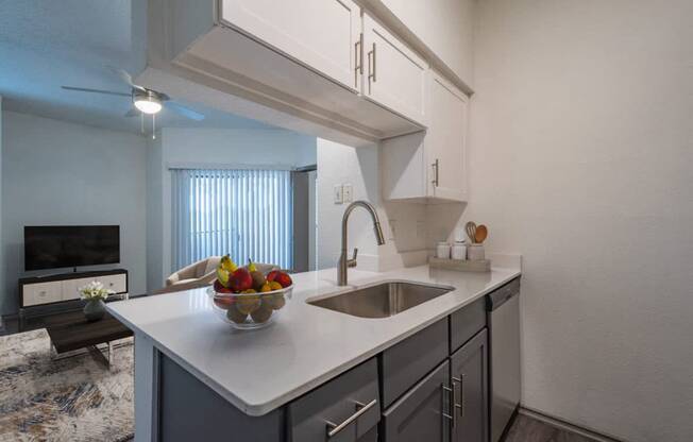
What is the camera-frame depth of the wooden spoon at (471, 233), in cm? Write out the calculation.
Edge pixels: (472, 220), (471, 242)
Real span parallel to the image plane ≈ 13.6 cm
Apparent span = √((472 − 471)² + (242 − 220)²) = 22 px
Focal length ≈ 310 px
Depth = focal length × real span ÷ apparent span = 310 × 13.6 ÷ 22 = 191.6 cm
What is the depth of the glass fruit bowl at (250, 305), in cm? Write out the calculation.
Edge pixels: (207, 290), (293, 289)
Real span parallel to the image plane ≈ 21.8 cm
Apparent span = √((293 − 207)² + (290 − 289)²) = 86 px
Depth = focal length × real span ÷ apparent span = 310 × 21.8 ÷ 86 = 78.6 cm
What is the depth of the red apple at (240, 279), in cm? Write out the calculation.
Edge pixels: (240, 267), (240, 292)
Real span parallel to the image plane ≈ 6.1 cm
Apparent span = 292 − 267 = 25 px
Depth = focal length × real span ÷ apparent span = 310 × 6.1 ÷ 25 = 75.6 cm
